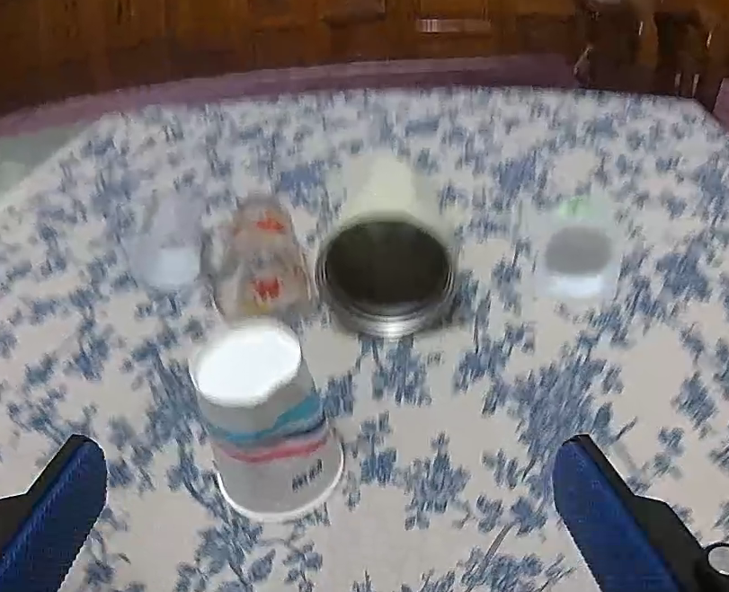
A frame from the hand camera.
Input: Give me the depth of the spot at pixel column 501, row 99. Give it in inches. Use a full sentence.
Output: Looking through the camera, the spot at pixel column 501, row 99 is about 29.4 inches away.
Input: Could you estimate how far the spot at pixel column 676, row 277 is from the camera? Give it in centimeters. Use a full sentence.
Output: Looking through the camera, the spot at pixel column 676, row 277 is about 40.0 centimeters away.
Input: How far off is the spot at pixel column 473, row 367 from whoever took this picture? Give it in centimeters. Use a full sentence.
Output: The spot at pixel column 473, row 367 lies at roughly 34.9 centimeters from the camera.
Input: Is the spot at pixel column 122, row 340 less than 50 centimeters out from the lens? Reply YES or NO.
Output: YES
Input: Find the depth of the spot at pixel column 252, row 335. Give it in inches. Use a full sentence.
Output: From the viewpoint of this photo, the spot at pixel column 252, row 335 is 10.4 inches away.
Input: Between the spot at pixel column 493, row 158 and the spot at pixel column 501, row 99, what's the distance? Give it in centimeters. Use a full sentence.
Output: Measured point to point, the spot at pixel column 493, row 158 and the spot at pixel column 501, row 99 are 20.8 centimeters apart.
